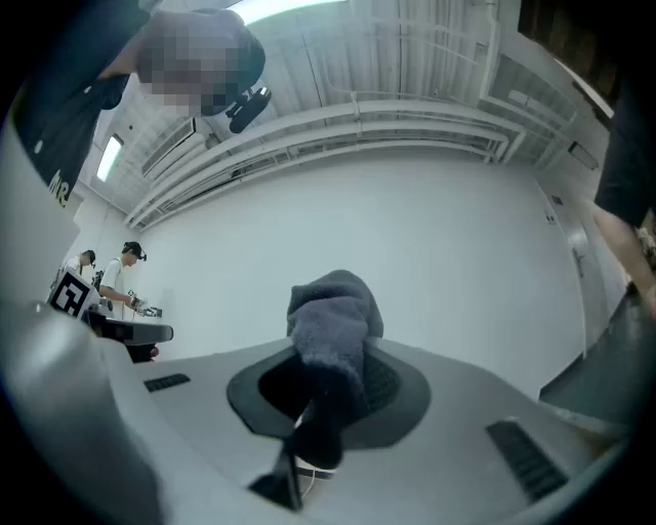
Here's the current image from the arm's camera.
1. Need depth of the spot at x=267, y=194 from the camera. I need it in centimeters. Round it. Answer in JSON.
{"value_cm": 130}
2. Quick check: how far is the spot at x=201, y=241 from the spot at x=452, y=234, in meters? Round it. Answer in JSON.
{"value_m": 2.19}
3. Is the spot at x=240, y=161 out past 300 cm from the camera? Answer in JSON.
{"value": false}
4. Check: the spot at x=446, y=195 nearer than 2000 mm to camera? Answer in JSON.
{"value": true}
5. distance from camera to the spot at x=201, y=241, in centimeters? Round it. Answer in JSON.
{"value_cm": 132}
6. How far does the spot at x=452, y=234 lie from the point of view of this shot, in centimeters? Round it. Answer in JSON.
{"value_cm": 86}
